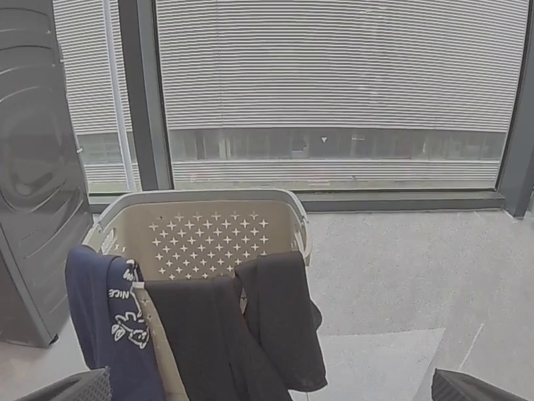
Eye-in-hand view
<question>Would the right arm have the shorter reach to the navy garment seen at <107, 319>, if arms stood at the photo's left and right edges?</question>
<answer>No.</answer>
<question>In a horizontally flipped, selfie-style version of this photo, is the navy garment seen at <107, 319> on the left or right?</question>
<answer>Right.</answer>
